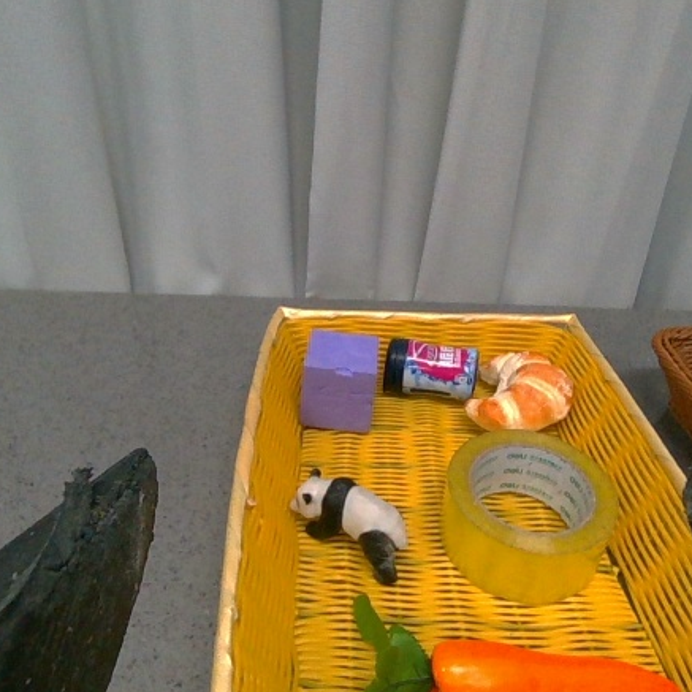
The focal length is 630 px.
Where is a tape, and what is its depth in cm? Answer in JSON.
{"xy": [524, 566], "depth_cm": 37.7}
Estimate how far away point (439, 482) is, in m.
0.485
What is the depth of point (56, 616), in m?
0.071
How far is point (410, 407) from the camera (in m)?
0.556
